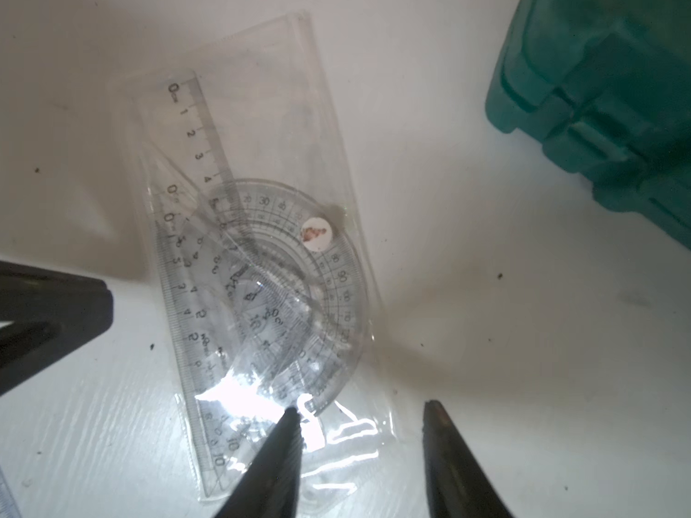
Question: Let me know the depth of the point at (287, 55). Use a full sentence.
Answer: From the lens, the point at (287, 55) is about 13 centimetres away.

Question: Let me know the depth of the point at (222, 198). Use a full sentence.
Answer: From the lens, the point at (222, 198) is about 13 centimetres away.

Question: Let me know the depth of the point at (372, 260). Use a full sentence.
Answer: From the lens, the point at (372, 260) is about 13 centimetres away.

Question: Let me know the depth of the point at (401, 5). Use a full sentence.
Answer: From the lens, the point at (401, 5) is about 12 centimetres away.

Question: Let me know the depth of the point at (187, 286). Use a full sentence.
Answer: From the lens, the point at (187, 286) is about 13 centimetres away.

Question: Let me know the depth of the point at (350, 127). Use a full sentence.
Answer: From the lens, the point at (350, 127) is about 13 centimetres away.

